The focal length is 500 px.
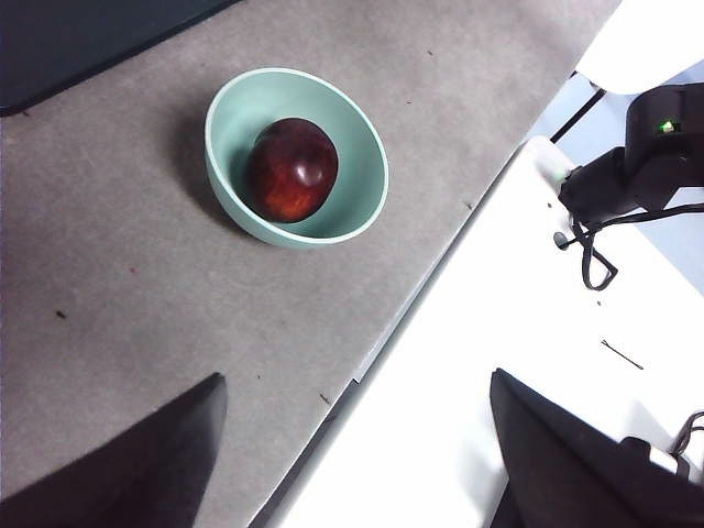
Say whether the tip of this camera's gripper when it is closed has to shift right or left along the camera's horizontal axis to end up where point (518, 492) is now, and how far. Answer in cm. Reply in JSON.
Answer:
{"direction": "right", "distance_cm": 3.2}

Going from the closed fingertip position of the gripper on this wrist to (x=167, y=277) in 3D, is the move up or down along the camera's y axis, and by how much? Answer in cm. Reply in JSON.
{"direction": "up", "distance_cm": 2.2}

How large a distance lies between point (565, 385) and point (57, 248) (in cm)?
39.2

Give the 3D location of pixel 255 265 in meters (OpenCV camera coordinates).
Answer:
(-0.069, 0.001, 0.330)

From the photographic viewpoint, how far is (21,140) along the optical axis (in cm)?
28.5

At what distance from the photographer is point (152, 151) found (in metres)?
0.32

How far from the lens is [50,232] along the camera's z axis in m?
0.28

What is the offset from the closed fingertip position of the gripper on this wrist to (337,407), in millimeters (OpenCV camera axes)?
(-16, 64, 203)

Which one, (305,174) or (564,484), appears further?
(305,174)

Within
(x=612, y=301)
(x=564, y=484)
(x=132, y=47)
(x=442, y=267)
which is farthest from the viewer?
(x=612, y=301)

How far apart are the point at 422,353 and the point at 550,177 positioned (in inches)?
10.13

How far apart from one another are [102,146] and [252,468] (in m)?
0.21

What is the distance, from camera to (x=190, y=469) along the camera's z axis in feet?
0.33

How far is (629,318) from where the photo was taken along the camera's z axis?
500 mm

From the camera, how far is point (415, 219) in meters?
0.41

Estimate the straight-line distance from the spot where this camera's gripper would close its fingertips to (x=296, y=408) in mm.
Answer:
201

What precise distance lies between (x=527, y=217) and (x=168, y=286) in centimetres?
33.1

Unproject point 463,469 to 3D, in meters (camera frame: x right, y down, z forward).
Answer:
(0.073, 0.145, 0.356)

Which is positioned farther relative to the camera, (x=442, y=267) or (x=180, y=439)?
(x=442, y=267)

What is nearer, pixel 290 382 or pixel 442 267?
pixel 290 382

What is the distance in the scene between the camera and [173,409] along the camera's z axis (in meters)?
0.10

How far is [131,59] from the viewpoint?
0.33 m

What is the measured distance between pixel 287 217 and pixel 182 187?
71mm

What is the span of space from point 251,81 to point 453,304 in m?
0.22

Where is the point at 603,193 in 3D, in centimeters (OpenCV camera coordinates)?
(22.5, -6.6, 46.4)

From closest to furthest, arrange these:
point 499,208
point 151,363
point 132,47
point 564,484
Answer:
1. point 564,484
2. point 151,363
3. point 132,47
4. point 499,208

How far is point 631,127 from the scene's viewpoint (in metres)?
0.41
